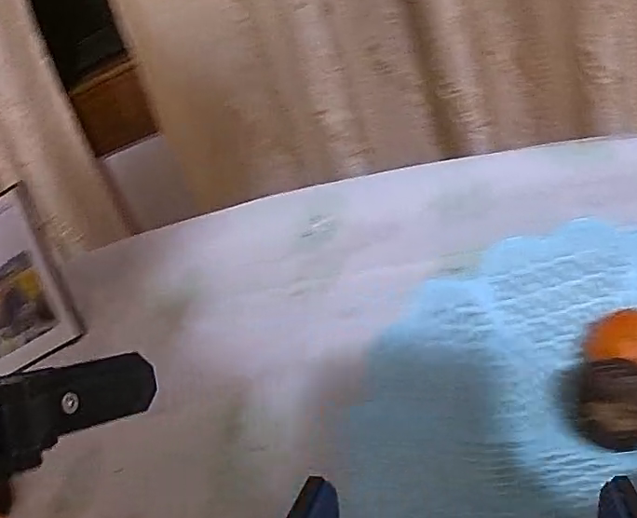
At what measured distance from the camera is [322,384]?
303mm

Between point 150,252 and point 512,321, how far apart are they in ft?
1.207

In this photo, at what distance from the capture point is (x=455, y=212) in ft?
1.323

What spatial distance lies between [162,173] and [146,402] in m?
0.712

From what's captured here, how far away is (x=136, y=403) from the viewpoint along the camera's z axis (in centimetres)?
16.6

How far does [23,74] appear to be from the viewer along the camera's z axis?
26.65 inches

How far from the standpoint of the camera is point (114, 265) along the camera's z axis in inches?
20.95

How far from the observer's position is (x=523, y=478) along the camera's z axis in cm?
20.6

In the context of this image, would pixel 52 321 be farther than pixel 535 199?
Yes

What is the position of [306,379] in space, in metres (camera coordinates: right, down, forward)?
(-0.007, 0.065, 0.311)

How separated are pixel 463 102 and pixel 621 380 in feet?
1.452

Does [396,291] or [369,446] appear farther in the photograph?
[396,291]

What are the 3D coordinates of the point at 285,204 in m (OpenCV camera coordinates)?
(-0.028, -0.045, 0.473)

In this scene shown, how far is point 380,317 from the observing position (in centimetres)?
33.3

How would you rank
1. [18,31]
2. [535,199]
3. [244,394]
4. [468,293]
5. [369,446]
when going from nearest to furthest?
[369,446] < [468,293] < [244,394] < [535,199] < [18,31]

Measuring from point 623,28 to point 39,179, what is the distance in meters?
0.736

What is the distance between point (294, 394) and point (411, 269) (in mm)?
114

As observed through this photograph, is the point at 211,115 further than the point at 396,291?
Yes

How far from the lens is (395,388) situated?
0.216 metres

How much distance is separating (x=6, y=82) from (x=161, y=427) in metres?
0.582

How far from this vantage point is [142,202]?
86.5 centimetres

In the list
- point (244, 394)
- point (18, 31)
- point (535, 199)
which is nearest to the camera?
point (244, 394)

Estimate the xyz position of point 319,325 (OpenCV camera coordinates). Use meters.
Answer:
(0.001, 0.040, 0.347)
